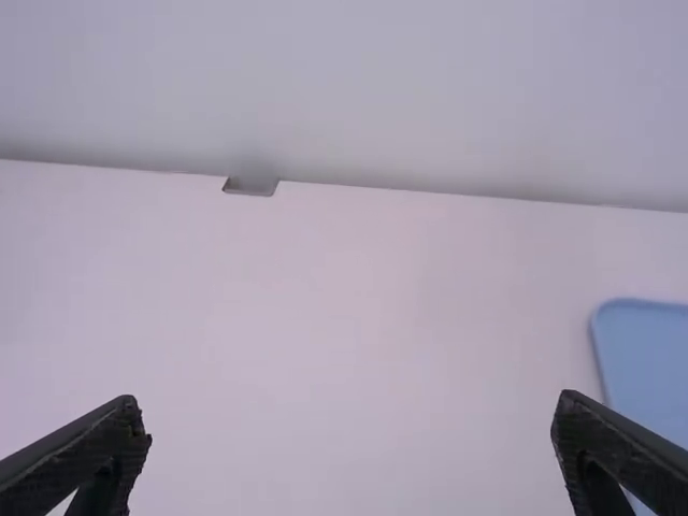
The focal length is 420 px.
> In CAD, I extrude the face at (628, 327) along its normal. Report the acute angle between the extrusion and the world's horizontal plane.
89 degrees
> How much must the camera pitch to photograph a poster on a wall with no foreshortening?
48 degrees
